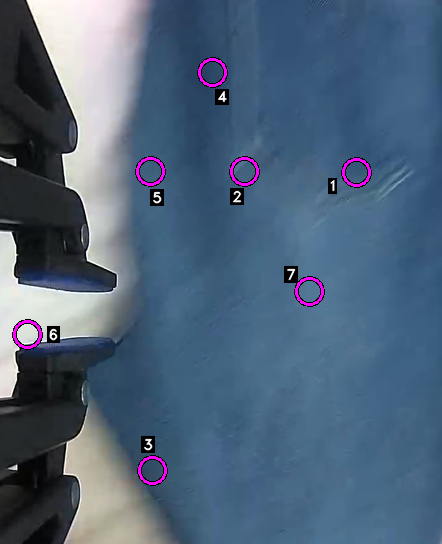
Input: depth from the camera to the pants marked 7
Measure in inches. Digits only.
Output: 9.0
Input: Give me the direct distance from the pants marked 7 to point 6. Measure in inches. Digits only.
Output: 5.2
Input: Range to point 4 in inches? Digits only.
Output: 7.5
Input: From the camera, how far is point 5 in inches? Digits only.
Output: 7.4
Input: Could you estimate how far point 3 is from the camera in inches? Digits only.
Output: 8.5
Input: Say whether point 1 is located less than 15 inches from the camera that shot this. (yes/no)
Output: yes
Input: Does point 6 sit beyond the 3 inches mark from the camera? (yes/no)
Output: yes
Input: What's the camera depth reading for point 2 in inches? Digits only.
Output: 8.0
